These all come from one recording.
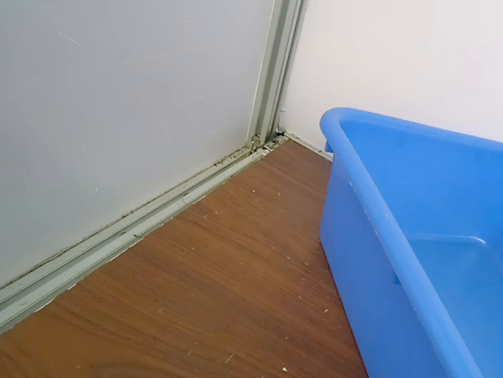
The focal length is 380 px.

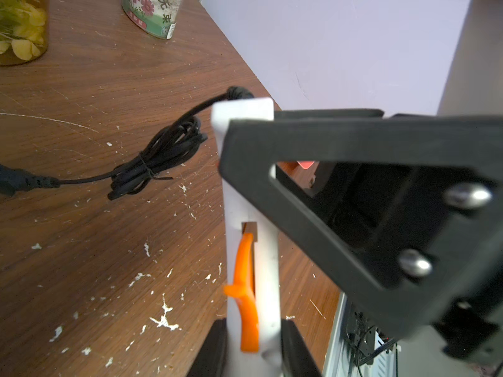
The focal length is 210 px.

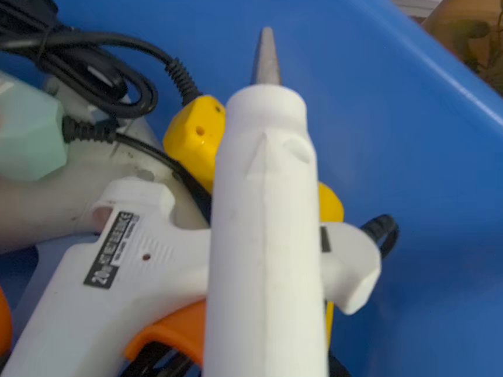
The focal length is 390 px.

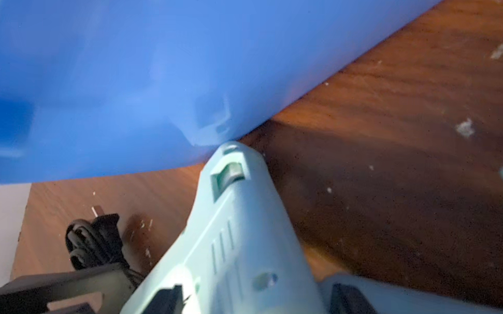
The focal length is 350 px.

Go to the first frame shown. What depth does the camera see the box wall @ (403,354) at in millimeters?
about 222 millimetres

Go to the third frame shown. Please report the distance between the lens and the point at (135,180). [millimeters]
about 155 millimetres

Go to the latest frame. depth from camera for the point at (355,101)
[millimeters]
about 138 millimetres

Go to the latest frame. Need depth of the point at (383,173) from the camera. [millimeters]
about 130 millimetres

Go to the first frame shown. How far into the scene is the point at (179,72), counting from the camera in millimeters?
about 423 millimetres

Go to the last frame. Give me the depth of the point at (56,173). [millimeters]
about 126 millimetres

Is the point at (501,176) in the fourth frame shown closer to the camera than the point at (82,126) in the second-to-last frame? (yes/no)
yes

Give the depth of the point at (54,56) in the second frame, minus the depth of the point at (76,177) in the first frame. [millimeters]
-128 millimetres

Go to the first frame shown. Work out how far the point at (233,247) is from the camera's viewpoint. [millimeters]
about 381 millimetres

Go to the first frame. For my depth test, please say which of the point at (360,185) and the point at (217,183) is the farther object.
the point at (217,183)

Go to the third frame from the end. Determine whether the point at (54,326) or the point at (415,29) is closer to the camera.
the point at (54,326)

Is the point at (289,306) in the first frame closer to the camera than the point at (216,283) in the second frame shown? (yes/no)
no

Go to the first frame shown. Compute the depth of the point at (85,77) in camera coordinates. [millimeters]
about 340 millimetres

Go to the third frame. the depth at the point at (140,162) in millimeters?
about 173 millimetres

